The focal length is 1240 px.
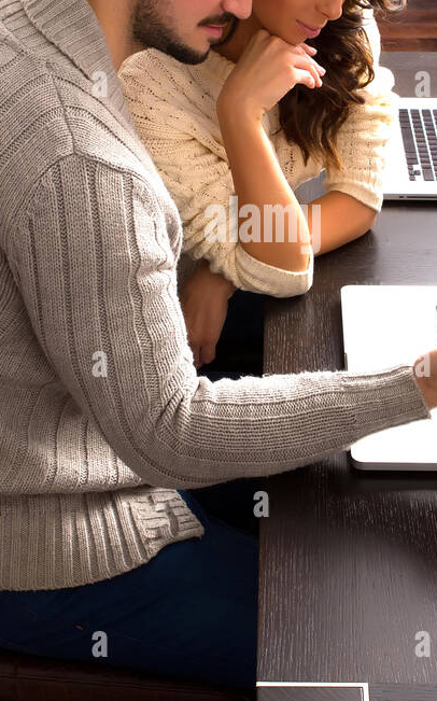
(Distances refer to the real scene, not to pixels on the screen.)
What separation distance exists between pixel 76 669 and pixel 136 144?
1.83 feet

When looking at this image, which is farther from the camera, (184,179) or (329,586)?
(184,179)

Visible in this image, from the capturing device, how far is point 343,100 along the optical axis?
5.55 ft

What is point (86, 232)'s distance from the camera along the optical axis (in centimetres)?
113

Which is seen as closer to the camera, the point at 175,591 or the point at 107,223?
the point at 107,223

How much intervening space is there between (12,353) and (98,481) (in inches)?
6.7

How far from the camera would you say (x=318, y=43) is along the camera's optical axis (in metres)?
1.72

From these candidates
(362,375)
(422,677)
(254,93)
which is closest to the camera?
(422,677)

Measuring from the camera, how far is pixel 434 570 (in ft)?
3.74

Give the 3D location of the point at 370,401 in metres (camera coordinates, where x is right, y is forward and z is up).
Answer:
(0.15, 1.21, -0.05)

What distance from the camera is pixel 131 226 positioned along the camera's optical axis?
114 centimetres

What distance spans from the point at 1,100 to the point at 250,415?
1.25 ft

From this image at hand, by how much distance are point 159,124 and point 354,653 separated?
2.63 feet

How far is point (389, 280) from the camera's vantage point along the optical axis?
1.57 meters

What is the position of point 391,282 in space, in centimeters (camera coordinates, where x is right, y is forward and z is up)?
(22, 157, 9)

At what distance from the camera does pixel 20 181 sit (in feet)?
3.71

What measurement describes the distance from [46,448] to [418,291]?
1.67 ft

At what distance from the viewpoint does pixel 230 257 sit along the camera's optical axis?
1544 millimetres

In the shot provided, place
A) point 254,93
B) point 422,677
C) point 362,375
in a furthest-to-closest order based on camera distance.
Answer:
point 254,93, point 362,375, point 422,677

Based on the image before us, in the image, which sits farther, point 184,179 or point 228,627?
point 184,179

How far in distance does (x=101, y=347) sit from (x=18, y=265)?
11 cm

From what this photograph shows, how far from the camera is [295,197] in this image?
5.31 ft

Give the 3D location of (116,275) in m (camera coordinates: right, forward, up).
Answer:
(-0.09, 1.13, 0.07)
